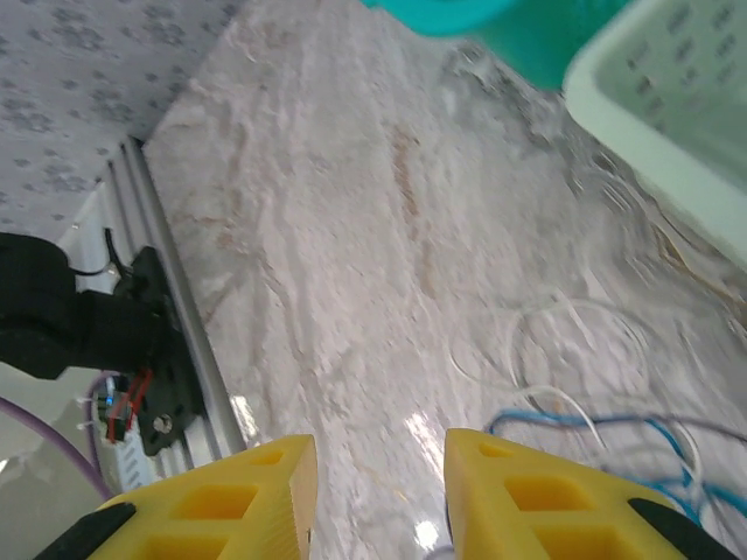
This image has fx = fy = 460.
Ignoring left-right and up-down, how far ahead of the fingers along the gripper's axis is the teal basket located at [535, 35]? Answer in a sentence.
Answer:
The fingertips would come level with the teal basket located at [535, 35] after a forward move of 13.0 cm.
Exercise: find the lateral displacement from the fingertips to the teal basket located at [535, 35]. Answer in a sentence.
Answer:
The sideways correction needed to align the end effector with the teal basket located at [535, 35] is 6.2 cm to the right.
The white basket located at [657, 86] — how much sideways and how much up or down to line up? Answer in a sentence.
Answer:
Relative to where the gripper currently aims, the white basket located at [657, 86] lies 10.2 cm to the right and 6.6 cm up.
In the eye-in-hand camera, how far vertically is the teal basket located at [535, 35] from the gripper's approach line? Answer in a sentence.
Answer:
To line the gripper up with the teal basket located at [535, 35] in its own frame, it must move 8.3 cm up.
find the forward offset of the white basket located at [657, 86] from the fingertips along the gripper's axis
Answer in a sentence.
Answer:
The forward offset of the white basket located at [657, 86] from the gripper's fingertips along the gripper's axis is 10.9 cm.
